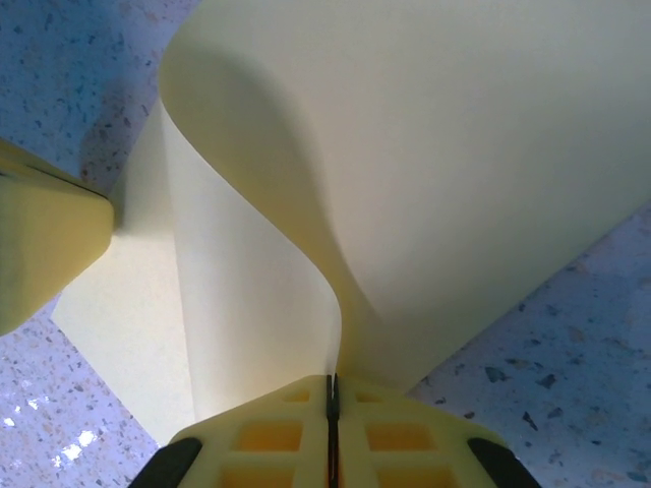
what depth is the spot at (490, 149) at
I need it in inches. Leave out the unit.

3.0

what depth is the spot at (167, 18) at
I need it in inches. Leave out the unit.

3.8

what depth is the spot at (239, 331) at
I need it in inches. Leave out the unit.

4.1

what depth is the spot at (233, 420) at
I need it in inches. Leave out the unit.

2.7

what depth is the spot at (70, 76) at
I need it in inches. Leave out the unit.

4.5

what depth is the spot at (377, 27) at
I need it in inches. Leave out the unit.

3.1

